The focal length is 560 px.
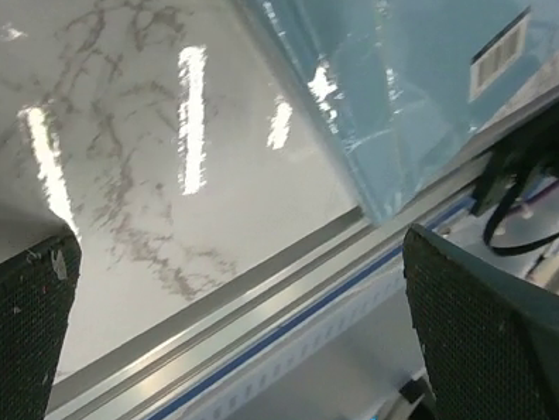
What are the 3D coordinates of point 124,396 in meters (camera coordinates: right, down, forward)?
(-0.064, 0.077, 0.231)

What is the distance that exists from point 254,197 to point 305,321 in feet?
0.46

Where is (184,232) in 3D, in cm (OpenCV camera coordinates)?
(-3.2, 0.7, 18.2)

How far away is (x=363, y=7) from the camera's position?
16.0 cm

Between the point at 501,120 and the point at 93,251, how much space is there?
0.26 metres

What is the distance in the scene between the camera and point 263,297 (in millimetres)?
262

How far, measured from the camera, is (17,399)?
11.0 centimetres

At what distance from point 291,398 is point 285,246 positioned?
0.21 m

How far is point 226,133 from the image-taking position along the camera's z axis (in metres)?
0.16

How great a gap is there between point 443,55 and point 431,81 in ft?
0.03

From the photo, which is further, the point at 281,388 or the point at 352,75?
the point at 281,388

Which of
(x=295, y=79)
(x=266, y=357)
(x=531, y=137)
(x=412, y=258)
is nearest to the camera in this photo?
(x=412, y=258)

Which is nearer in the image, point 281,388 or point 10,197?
point 10,197

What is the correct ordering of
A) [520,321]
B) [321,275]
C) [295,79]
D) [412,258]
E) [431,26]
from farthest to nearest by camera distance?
1. [321,275]
2. [431,26]
3. [295,79]
4. [412,258]
5. [520,321]

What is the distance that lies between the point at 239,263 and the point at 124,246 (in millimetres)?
67

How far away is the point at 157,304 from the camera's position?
0.661 feet

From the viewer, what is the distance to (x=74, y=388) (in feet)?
0.66

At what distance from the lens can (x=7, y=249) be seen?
13.4cm

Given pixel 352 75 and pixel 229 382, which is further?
pixel 229 382

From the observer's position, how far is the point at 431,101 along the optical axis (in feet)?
0.72

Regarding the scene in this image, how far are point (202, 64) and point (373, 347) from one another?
1.296 feet

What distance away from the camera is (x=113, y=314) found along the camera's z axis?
0.611 feet

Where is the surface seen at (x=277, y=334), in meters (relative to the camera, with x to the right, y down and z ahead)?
(-0.002, 0.066, 0.301)
